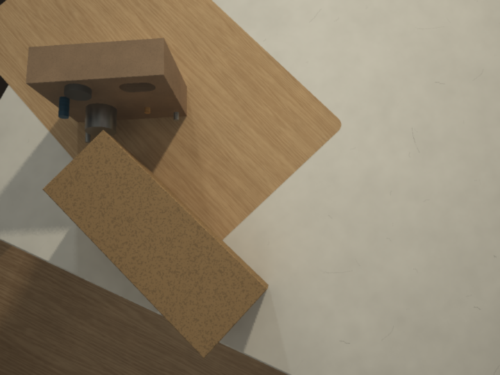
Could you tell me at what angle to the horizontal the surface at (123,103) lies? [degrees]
90 degrees.
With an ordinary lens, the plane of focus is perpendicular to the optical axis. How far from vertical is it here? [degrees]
78 degrees.
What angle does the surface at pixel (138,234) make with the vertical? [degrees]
90 degrees.
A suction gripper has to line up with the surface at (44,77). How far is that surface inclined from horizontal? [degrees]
0 degrees.
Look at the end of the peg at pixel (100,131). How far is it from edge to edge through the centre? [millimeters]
38 mm.
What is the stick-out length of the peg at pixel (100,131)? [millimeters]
31 mm.
